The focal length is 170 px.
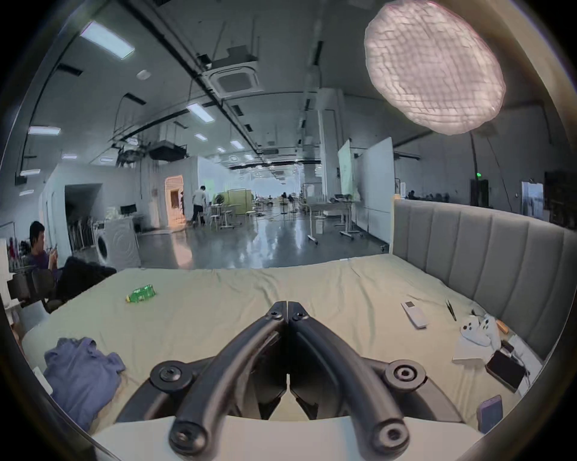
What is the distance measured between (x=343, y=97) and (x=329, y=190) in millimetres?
3977

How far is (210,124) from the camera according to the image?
18.616ft

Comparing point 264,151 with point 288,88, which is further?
point 264,151

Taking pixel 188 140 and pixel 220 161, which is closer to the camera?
pixel 188 140

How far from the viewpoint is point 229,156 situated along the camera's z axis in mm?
7206

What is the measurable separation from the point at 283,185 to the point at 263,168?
1148 millimetres

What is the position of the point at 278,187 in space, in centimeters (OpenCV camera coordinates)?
(-46.6, -191.9, 733.2)

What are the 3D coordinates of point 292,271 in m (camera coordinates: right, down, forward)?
(0.019, 0.221, 0.900)

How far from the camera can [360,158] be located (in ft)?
11.357

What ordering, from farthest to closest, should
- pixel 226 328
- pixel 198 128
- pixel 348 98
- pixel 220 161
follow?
pixel 220 161, pixel 198 128, pixel 348 98, pixel 226 328

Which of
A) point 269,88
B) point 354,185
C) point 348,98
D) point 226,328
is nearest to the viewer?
point 226,328

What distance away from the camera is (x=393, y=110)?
5359 mm

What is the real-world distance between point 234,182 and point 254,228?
3.320 meters

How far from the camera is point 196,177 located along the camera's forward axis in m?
6.313

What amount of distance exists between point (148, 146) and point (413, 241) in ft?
26.622

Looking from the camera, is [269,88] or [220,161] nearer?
[269,88]

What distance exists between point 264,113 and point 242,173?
2.823 m

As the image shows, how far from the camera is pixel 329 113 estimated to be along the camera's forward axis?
5.239 meters

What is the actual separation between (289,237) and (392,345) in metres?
3.440

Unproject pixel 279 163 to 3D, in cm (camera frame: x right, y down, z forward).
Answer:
(-42.8, -295.8, 715.1)

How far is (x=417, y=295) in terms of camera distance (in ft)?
1.690

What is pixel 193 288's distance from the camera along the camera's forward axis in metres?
0.729

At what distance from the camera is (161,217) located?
6.307 m
